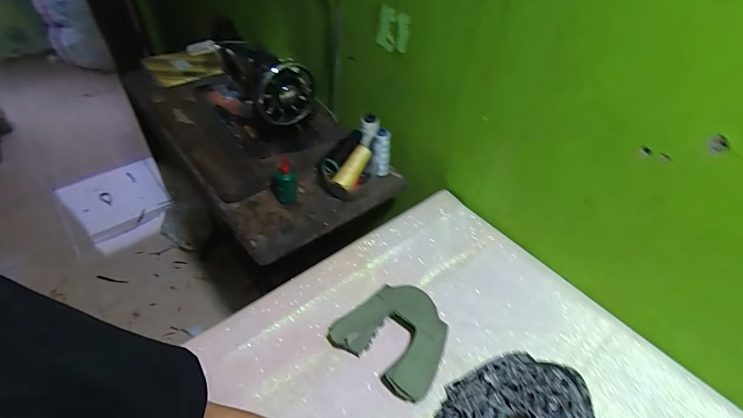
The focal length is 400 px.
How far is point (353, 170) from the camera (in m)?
0.852
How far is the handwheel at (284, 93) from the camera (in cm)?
85.2
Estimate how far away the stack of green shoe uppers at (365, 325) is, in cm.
62.9
